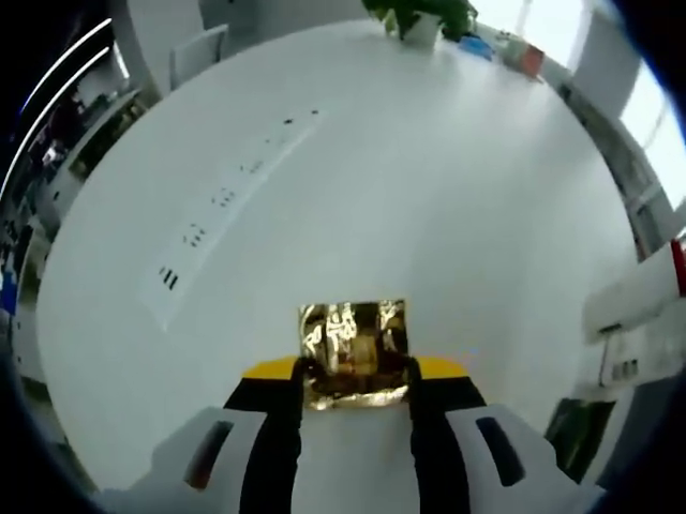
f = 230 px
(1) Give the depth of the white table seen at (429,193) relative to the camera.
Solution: 175 millimeters
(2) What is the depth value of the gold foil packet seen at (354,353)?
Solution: 110 millimeters
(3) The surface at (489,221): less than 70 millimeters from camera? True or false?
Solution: false
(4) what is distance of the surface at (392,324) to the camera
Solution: 120 millimeters
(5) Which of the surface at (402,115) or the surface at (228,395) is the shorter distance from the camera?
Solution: the surface at (228,395)
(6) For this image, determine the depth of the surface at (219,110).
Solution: 259 millimeters
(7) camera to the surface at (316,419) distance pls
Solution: 109 millimeters
